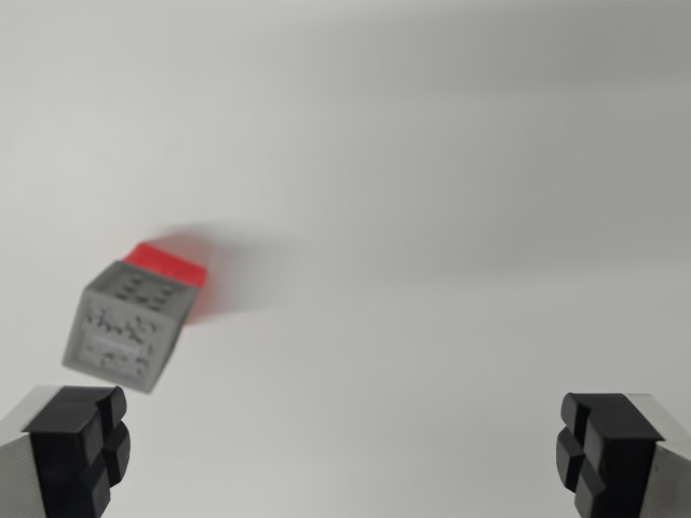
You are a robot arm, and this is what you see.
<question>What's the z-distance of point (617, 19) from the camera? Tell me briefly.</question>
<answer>Somewhere near 38.1 cm.</answer>
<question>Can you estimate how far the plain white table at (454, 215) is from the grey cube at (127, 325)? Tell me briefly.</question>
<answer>Roughly 24.2 cm in a straight line.</answer>
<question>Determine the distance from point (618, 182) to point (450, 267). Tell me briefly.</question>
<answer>~14.0 cm</answer>
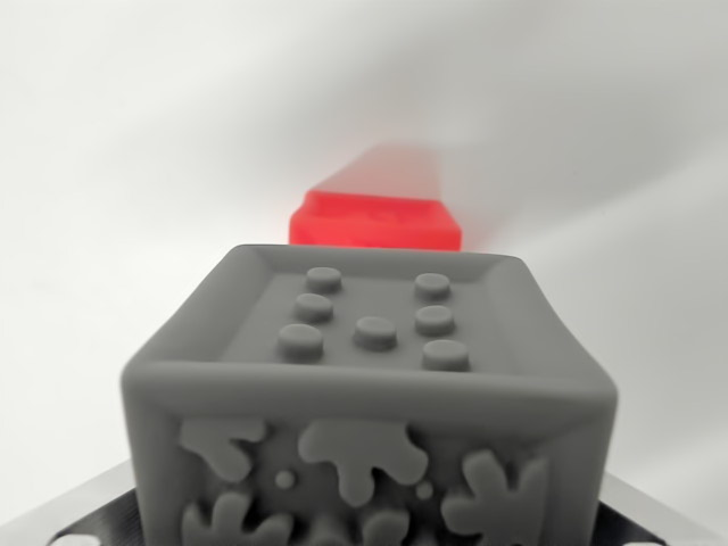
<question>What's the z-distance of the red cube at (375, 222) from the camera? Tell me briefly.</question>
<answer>Somewhere near 18.6 cm.</answer>
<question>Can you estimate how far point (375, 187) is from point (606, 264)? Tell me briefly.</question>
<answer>Roughly 9.9 cm in a straight line.</answer>
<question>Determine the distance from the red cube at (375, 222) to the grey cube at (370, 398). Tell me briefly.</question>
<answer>~12.2 cm</answer>
